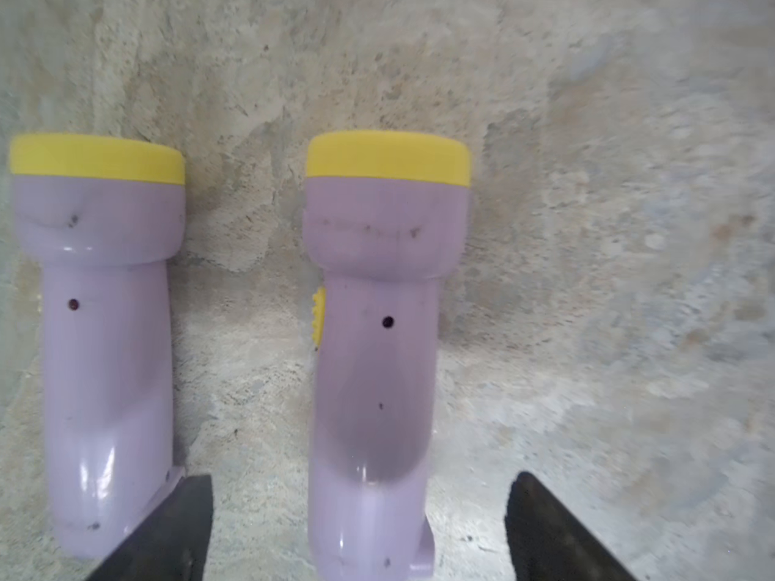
Could you work out how far sideways the hand must move to line up with the twin at pixel (101, 347)? Answer in cm. No need to be exact. Tell me briefly.
Answer: From here, 8 cm to the left.
How far does the camera sit from the twin at pixel (101, 347)? Answer in cm. No need to be exact. Tell me briefly.
Answer: Roughly 12 cm from the viewpoint.
